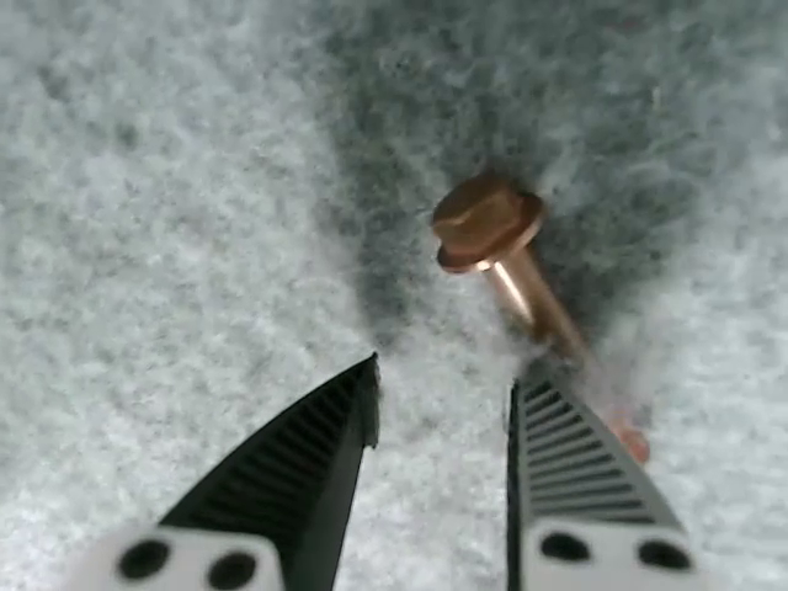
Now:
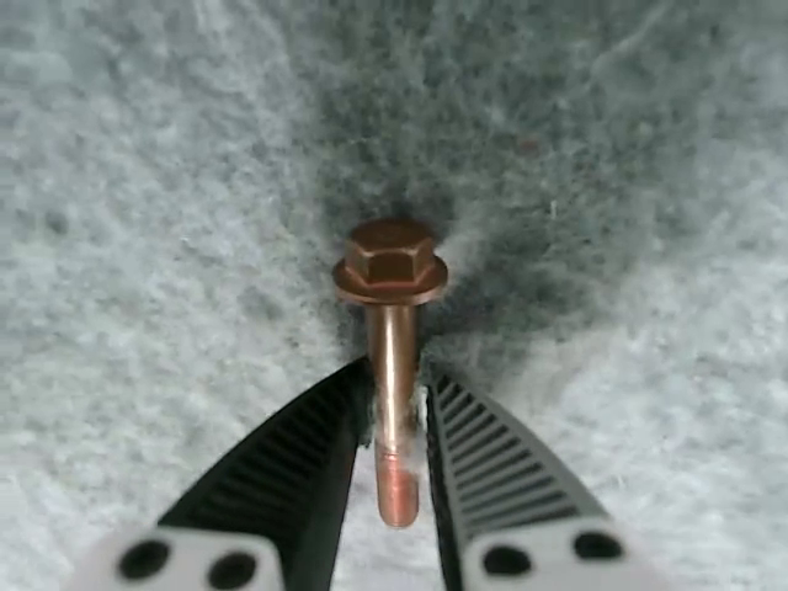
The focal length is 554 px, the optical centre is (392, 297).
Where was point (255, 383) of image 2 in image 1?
[323, 306]
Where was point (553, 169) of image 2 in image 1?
[658, 47]
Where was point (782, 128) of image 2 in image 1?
out of view
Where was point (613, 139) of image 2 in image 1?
[729, 8]
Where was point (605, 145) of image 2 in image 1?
[718, 16]
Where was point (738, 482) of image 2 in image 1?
out of view
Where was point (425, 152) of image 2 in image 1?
[515, 35]
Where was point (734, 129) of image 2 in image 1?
out of view
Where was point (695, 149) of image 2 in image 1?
out of view
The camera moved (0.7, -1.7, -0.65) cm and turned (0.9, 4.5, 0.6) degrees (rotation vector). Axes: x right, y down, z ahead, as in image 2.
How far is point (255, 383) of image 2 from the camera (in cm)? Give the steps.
Same point in image 1: (323, 306)
Lens distortion: small
With the camera's turn undone = (323, 306) rotated by (-0.9, -4.5, -0.6) degrees = (278, 316)
Disparity in y = 316 - 383 = -67 px
Pixels from centre = 316 - 297 = 19 px
Depth = (focal length · move down - pixels from centre · move ahead) / disparity = (554 · (-1.7) - 19 · (-0.65)) / (-67) = (-941.8 - (-12.35)) / (-67) = -929.45 / (-67) = 13.9 cm
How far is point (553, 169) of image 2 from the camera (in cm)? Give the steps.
Same point in image 1: (658, 47)
Lens distortion: small
With the camera's turn undone = (658, 47) rotated by (-0.9, -4.5, -0.6) degrees = (602, 63)
Disparity in y = 63 - 169 = -106 px
Pixels from centre = 63 - 297 = -234 px
Depth = (focal length · move down - pixels from centre · move ahead) / disparity = (554 · (-1.7) - (-234) · (-0.65)) / (-106) = (-941.8 - 152.1) / (-106) = -1093.9 / (-106) = 10.3 cm
